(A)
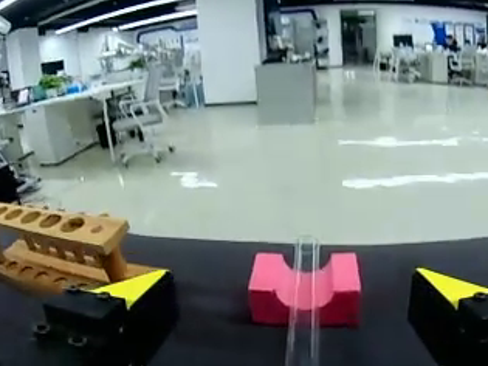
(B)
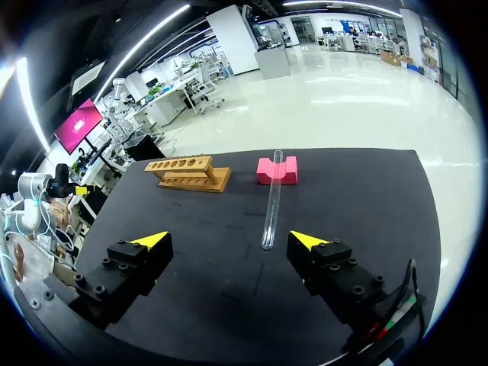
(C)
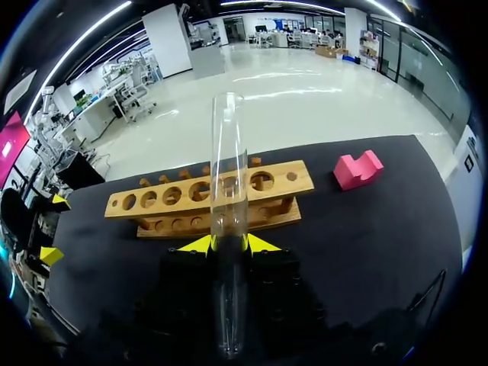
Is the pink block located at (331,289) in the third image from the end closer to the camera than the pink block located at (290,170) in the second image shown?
Yes
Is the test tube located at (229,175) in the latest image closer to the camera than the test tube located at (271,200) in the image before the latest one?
Yes
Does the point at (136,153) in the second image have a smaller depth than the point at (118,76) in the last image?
Yes
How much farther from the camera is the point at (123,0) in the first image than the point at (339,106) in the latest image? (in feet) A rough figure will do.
11 feet
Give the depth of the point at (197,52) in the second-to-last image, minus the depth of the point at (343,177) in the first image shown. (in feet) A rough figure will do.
8 feet
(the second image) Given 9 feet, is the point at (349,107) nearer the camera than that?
Yes
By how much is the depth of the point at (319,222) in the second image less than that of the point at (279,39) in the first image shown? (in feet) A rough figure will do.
15 feet
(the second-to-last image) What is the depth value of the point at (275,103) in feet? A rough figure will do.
7 feet
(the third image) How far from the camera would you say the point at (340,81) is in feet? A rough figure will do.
8 feet
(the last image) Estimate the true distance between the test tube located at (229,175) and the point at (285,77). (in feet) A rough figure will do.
10 feet
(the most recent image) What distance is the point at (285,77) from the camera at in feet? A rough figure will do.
8 feet
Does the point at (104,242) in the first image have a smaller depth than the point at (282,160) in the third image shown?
Yes
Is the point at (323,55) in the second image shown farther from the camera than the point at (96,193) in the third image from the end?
Yes
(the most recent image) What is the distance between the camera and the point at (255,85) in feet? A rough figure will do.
8 feet
